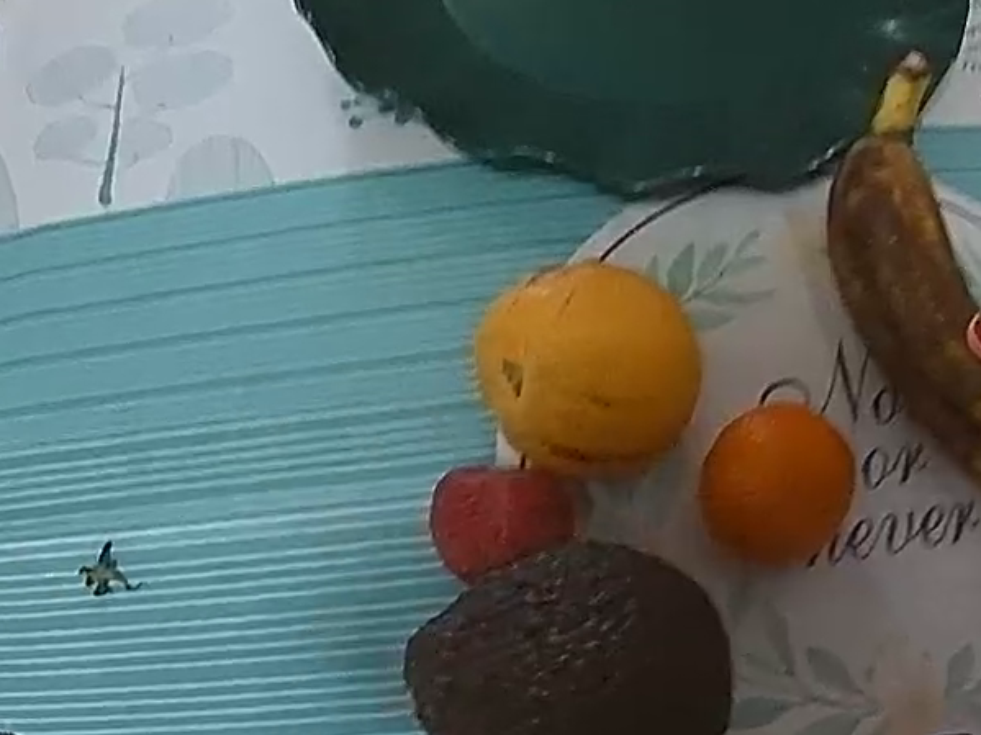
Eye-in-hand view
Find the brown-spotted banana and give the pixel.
<978, 367>
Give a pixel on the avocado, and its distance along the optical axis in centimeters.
<569, 686>, 19cm
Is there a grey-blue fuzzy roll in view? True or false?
False.
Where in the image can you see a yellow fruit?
<588, 367>
